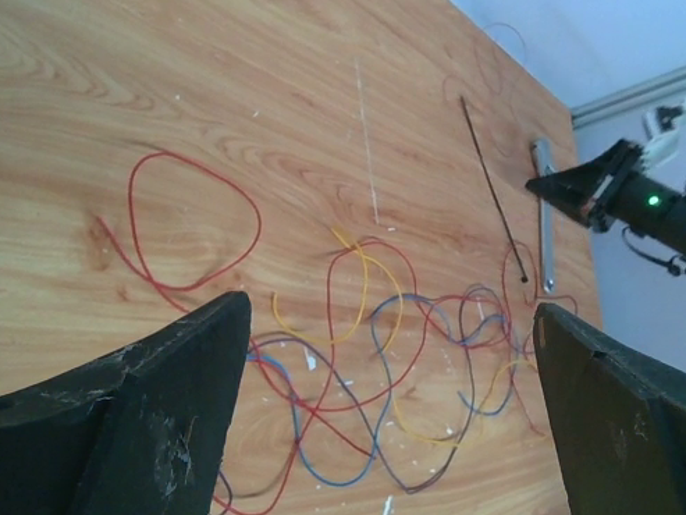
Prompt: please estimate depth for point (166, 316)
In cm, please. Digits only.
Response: 33.7

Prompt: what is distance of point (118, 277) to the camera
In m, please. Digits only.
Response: 0.321

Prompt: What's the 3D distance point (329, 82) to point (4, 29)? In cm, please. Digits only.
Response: 25.4

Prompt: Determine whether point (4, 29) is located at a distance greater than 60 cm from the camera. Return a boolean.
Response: false

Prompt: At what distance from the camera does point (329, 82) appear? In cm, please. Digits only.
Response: 48.9

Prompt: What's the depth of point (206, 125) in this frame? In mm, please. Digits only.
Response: 386

